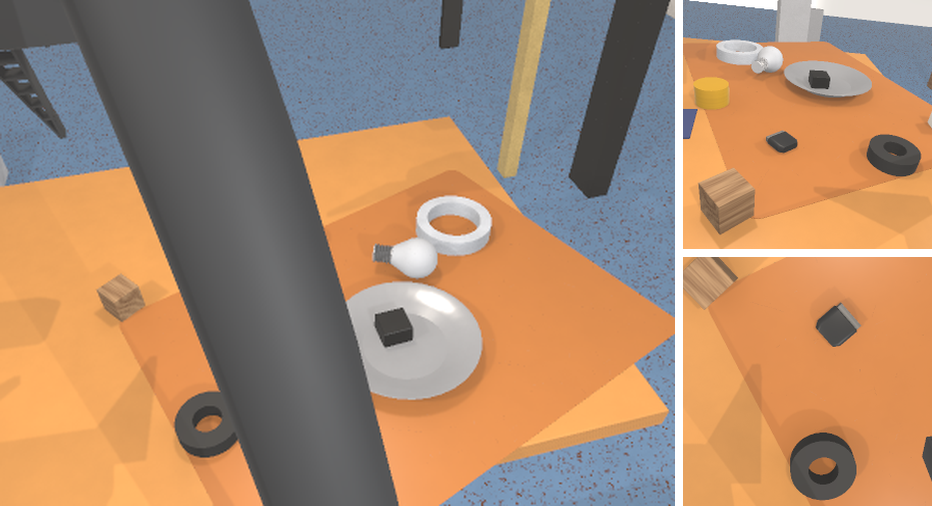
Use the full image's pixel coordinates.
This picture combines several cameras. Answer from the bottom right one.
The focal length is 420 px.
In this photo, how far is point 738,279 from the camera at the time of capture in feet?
1.30

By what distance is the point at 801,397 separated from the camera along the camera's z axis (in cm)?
44.3

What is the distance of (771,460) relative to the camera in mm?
466

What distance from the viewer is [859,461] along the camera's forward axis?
1.551 feet

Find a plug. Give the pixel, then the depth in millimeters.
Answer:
(837, 325), 407 millimeters

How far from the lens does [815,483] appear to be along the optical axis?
45.6 cm

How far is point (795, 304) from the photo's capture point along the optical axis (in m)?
0.41

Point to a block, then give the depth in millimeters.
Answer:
(705, 278), 358 millimeters
